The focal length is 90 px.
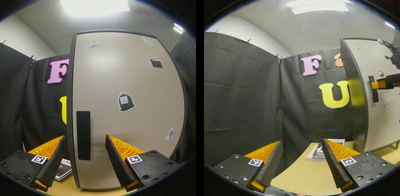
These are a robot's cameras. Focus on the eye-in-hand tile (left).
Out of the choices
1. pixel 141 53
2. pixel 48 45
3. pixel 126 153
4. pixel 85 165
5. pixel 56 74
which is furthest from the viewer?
pixel 48 45

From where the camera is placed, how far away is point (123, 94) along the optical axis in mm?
176

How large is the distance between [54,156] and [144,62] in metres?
0.271

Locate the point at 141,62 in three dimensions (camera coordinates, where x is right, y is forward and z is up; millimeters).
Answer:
(115, 189, 102)

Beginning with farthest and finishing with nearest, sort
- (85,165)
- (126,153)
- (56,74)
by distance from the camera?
(56,74) > (85,165) > (126,153)

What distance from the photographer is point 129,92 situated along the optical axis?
6.95 inches

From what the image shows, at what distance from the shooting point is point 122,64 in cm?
19.2

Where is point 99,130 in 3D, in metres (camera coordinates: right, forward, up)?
(0.005, 0.165, -0.074)

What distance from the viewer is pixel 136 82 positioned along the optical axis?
0.181 meters

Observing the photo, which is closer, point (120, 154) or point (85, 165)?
point (120, 154)

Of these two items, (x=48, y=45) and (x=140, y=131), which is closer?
(x=140, y=131)

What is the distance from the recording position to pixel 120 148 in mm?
93

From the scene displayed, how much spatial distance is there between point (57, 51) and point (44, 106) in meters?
2.132

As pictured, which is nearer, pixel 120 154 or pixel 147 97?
pixel 120 154

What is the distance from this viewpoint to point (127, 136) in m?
0.156

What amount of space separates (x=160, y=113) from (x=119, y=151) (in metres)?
0.142

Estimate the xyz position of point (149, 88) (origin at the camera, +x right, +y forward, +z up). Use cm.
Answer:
(11.9, 17.6, 2.4)

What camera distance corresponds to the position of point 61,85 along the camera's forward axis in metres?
0.552

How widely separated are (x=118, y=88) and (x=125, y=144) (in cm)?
12.3

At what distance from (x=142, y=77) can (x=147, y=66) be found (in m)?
0.041

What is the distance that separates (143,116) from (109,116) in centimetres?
7.6

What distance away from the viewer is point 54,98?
537 mm

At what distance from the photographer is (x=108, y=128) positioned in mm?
163
